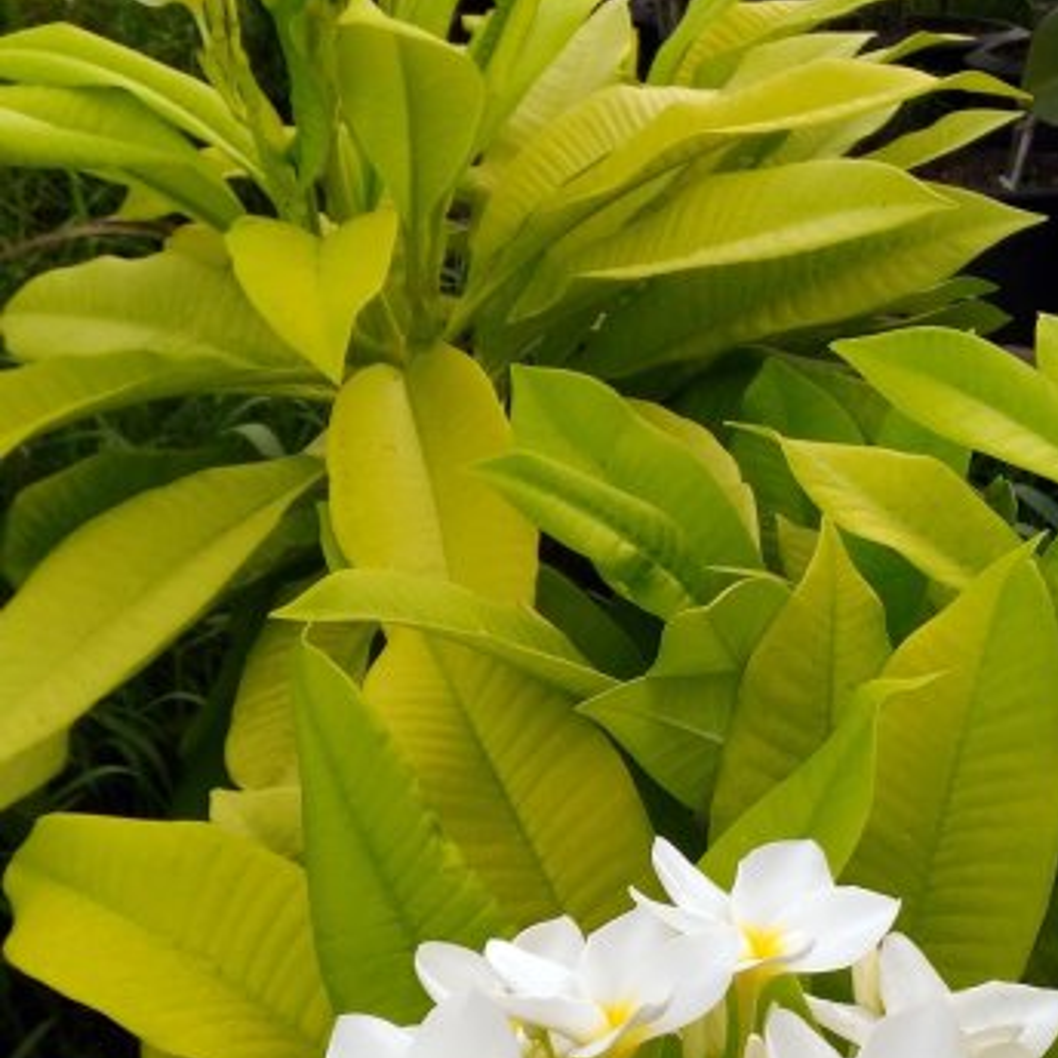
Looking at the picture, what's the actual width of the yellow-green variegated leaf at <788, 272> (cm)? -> 7.2 centimeters
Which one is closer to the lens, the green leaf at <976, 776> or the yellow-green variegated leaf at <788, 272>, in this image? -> The green leaf
